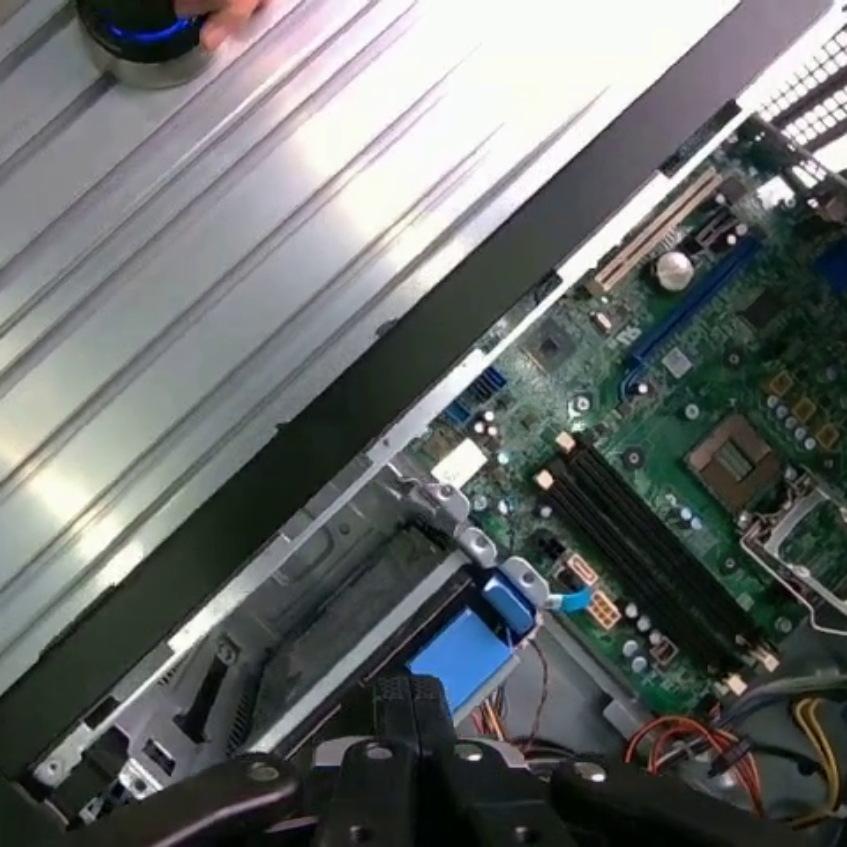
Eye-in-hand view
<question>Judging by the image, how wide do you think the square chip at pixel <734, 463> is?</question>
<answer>0.04 m</answer>
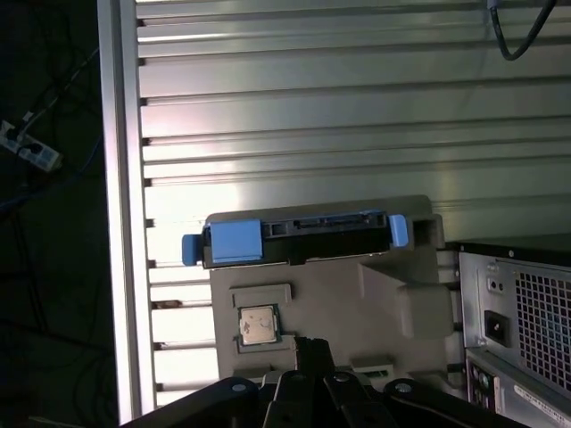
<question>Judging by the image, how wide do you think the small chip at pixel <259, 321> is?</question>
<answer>0.03 m</answer>
